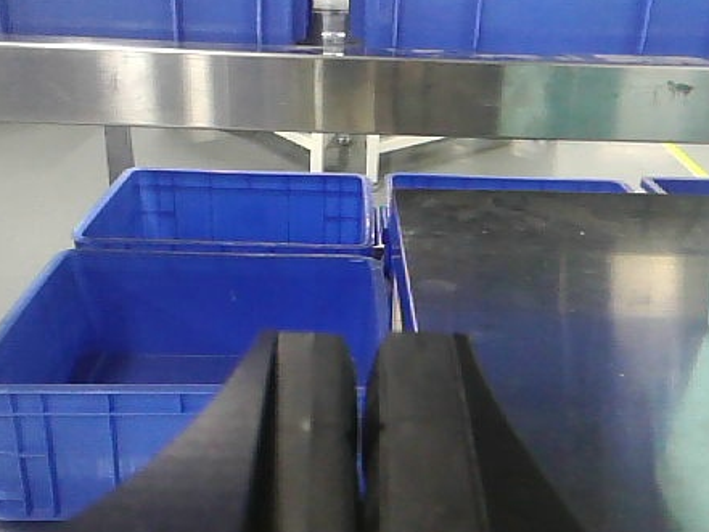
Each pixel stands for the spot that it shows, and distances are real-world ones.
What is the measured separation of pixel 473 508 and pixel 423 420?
15 mm

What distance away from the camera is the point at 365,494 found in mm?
90

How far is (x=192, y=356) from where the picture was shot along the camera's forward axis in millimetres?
1154

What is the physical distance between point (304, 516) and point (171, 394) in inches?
29.73

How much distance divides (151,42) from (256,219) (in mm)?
728

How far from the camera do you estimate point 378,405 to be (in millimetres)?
99

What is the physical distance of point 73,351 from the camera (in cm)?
103.6

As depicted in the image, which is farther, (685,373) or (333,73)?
(333,73)

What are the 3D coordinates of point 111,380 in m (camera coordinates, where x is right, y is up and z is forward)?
(-0.333, -0.156, 1.098)

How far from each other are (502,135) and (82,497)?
0.616m

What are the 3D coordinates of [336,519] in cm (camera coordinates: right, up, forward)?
(-0.2, -2.7, 8.6)

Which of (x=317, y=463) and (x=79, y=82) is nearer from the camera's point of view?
(x=317, y=463)

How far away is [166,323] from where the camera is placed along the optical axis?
1.118 meters

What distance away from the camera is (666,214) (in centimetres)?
63.5

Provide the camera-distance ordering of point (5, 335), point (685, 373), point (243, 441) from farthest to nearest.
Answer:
point (5, 335) → point (685, 373) → point (243, 441)

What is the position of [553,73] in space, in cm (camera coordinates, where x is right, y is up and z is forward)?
(15.0, 14.5, 59.3)

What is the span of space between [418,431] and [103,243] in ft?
3.372

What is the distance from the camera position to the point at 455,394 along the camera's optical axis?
101 millimetres

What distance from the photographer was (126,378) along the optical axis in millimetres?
1101

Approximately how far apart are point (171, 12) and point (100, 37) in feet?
0.201

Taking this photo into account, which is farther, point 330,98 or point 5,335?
point 5,335

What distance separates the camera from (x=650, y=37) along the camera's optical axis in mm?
648

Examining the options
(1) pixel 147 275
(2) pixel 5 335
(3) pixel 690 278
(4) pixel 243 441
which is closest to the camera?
(4) pixel 243 441
